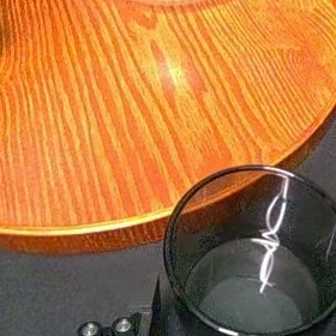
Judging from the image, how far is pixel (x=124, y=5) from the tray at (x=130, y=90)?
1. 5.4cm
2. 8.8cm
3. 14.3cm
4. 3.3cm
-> 2.
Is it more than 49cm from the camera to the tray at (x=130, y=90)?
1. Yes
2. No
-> 2.
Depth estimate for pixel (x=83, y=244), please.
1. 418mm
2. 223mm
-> 2.
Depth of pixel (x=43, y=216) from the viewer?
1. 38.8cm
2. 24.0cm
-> 2.
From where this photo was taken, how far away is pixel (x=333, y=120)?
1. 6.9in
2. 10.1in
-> 2.
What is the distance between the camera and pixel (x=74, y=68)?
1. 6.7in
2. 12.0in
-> 2.
